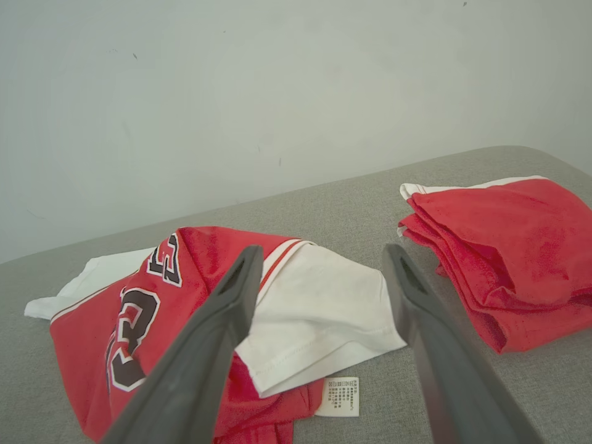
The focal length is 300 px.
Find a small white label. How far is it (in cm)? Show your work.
Pixel: (340, 404)
Endpoints: (322, 396), (359, 396)
Apparent size = 359 - 322 = 37 px
Physical size ≈ 2.5 cm
Distance from the camera = focal length · physical size / apparent size = 300 · 2.5 / 37 = 20.3 cm
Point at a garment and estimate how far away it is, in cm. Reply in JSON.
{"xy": [547, 276], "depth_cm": 19.7}
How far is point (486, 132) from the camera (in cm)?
60.1
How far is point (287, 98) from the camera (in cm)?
54.0
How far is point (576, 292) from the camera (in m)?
0.19
